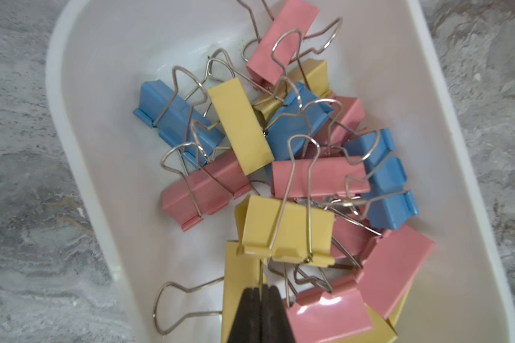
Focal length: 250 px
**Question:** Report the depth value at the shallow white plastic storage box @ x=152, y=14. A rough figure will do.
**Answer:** ~11 cm

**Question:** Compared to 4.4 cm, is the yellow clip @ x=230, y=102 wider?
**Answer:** Nope

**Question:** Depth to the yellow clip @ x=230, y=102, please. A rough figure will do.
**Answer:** ~14 cm

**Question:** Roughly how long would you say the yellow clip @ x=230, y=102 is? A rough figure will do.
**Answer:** ~5 cm

